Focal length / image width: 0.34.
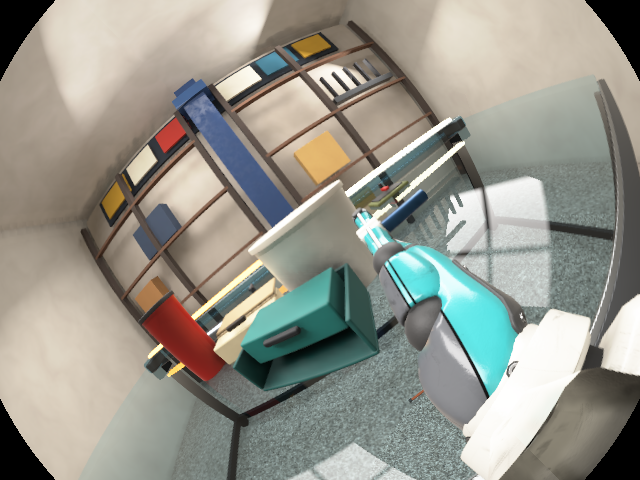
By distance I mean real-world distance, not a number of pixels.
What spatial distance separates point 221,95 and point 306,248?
2.184 meters

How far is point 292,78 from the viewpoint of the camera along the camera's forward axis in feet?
5.780

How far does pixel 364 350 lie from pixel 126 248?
2943 millimetres

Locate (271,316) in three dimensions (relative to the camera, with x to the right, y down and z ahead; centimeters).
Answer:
(-5.8, 9.1, 24.0)

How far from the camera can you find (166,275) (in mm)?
2025

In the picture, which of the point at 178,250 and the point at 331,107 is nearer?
the point at 331,107

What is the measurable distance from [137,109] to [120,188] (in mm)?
849

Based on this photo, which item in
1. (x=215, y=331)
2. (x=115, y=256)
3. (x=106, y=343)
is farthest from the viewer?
(x=115, y=256)

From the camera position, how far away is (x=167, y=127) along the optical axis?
1.711 metres

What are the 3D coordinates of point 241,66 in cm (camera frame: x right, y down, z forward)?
(-92.1, -203.6, 183.0)

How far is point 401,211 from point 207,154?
192.0 cm

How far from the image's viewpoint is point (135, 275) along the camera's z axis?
1942mm

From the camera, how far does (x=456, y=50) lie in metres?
1.207

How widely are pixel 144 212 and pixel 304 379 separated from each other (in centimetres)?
265.2

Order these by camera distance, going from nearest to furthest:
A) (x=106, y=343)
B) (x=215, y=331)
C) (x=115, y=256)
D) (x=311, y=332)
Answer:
(x=311, y=332), (x=215, y=331), (x=106, y=343), (x=115, y=256)

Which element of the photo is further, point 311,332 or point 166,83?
point 166,83

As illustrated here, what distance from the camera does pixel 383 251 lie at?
74 mm

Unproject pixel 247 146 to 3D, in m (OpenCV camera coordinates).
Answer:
(-0.754, -0.972, 2.007)

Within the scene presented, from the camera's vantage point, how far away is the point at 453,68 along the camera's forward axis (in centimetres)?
141.6

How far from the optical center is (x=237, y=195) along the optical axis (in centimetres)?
180.3

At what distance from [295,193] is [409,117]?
1797 mm

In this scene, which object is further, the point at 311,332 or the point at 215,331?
the point at 215,331

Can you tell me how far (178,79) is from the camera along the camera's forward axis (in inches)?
56.44
